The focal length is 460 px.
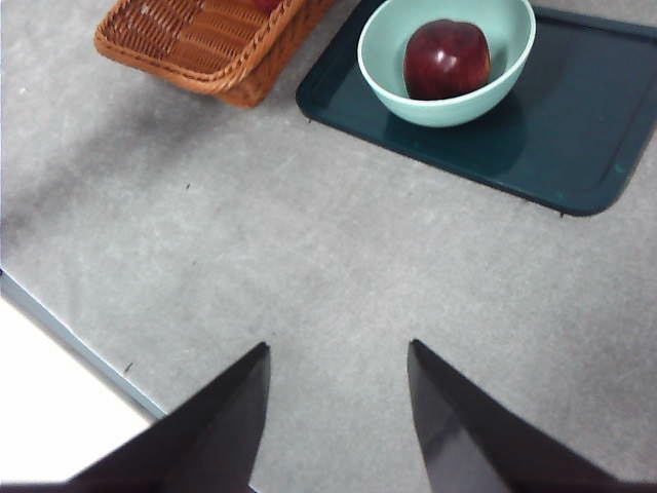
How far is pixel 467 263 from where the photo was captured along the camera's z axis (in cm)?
31.3

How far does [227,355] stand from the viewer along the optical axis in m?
0.334

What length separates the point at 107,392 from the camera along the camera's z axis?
0.351m

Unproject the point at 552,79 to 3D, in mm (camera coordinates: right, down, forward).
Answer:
(163, -125, 350)

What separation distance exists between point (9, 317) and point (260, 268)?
239 millimetres

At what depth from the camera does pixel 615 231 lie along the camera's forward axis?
0.295 metres

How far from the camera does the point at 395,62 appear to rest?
37.2 centimetres

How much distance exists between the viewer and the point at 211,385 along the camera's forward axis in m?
0.097

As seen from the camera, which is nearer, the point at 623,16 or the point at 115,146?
the point at 623,16

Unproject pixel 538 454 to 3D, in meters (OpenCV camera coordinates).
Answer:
(0.031, 0.032, 0.072)

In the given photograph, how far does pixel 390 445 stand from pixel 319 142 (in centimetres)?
24.1

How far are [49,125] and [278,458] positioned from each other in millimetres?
435

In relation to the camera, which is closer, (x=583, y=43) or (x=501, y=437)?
(x=501, y=437)

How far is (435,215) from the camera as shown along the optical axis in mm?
335

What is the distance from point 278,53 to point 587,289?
31.1 cm

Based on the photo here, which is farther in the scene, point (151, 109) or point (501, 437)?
point (151, 109)

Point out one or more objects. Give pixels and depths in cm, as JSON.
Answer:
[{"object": "round glossy dark maroon plum", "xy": [446, 59], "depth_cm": 31.5}]

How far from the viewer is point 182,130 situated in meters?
0.444
